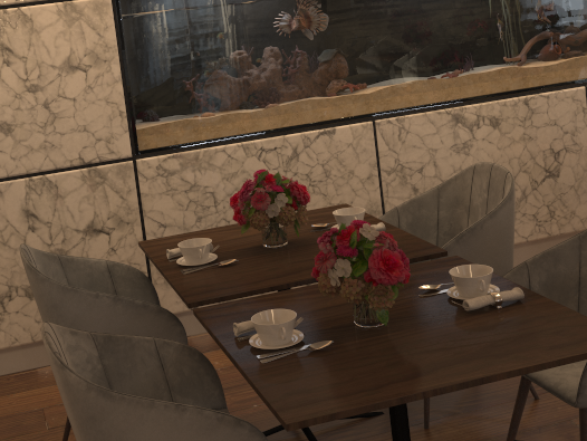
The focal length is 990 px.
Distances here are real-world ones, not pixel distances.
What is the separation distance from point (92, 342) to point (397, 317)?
2.80 feet

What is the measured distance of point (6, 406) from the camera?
4.35 meters

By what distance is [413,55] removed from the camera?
16.7 feet

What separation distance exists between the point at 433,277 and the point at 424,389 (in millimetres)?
821

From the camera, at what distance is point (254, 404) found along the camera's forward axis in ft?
13.5

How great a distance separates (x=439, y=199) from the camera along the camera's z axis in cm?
414

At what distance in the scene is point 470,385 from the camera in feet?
7.80

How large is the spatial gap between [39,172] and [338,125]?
4.95 feet

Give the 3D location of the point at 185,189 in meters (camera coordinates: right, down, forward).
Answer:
(-0.52, -0.15, 4.80)

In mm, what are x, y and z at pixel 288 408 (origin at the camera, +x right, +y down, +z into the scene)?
(-14, 419, 2325)

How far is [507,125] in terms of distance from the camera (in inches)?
209

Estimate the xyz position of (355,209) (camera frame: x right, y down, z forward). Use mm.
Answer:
(234, -46, 3825)

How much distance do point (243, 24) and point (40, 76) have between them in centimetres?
102

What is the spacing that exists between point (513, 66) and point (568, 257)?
7.36 ft

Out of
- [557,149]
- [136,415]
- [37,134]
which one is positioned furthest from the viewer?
[557,149]

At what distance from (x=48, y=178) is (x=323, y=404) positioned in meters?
2.63

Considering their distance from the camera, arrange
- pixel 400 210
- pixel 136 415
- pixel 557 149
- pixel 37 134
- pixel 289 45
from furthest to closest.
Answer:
pixel 557 149
pixel 289 45
pixel 37 134
pixel 400 210
pixel 136 415

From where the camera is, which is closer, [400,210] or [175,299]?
[400,210]

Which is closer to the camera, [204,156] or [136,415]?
[136,415]

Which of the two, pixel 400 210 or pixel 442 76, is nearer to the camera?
pixel 400 210

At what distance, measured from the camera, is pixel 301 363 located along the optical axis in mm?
2574

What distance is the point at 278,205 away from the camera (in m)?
3.57

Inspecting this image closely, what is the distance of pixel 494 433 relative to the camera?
370 cm
